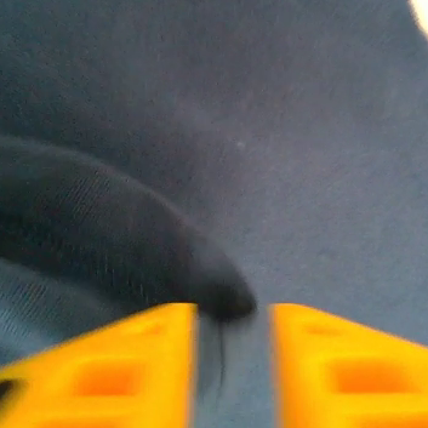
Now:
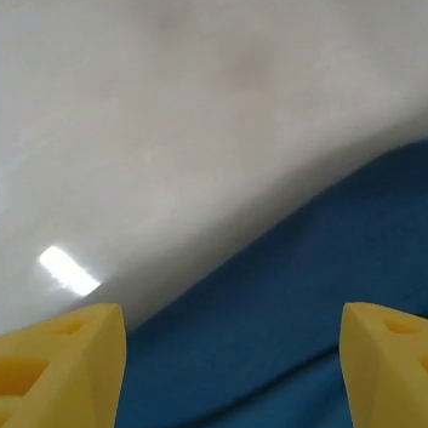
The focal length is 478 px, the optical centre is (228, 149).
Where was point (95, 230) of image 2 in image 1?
out of view
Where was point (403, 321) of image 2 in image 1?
on the gripper
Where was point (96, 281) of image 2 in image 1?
out of view
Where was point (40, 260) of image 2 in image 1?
out of view
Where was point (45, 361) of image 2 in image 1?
on the gripper
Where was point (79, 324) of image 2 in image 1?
on the gripper
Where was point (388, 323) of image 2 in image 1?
on the gripper
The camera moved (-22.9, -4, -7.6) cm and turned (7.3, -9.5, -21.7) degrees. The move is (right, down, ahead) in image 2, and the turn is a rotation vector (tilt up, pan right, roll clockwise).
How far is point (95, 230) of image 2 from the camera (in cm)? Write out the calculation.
Match in image 1: out of view, so can't triangulate
Depth by eye ~ 16.5 cm
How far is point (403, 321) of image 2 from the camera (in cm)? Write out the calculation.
Match in image 1: it moves with the camera, so can't triangulate
Depth by eye ~ 8.0 cm
